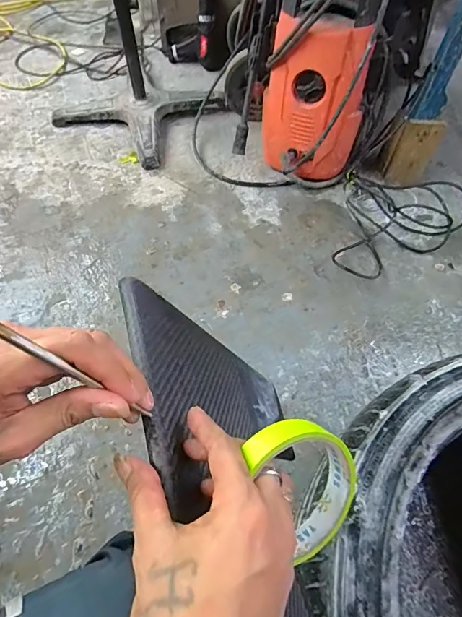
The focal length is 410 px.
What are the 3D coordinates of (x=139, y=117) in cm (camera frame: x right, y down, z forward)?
(-27.4, -57.2, 121.7)

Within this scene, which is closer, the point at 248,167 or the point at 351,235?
the point at 351,235

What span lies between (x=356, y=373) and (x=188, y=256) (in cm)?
45.8

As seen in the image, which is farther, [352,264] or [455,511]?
[352,264]

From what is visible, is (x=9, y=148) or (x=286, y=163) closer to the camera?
(x=286, y=163)

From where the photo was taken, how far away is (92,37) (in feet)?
5.254

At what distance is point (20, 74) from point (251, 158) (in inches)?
35.87

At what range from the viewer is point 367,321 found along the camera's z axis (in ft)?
2.847

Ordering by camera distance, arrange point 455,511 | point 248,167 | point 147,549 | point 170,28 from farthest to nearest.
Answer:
point 170,28
point 248,167
point 455,511
point 147,549

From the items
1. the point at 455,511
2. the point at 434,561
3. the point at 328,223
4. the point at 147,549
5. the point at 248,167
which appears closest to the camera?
the point at 147,549

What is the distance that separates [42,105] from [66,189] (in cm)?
44.8

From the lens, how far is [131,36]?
3.545 ft

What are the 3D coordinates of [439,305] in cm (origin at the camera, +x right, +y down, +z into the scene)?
(46.4, -0.6, 90.5)

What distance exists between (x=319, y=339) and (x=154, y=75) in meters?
1.245

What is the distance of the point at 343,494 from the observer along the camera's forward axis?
263 mm

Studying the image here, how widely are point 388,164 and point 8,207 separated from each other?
3.282 feet

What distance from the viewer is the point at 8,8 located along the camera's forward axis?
5.695 feet

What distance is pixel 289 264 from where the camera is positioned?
3.128 feet

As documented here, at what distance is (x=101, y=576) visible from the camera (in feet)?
0.797

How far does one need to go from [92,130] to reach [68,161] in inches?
6.00

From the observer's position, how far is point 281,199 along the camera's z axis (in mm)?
1092

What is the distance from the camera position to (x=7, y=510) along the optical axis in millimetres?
635

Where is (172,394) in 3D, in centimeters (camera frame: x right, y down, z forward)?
(-4.1, 6.2, 29.0)
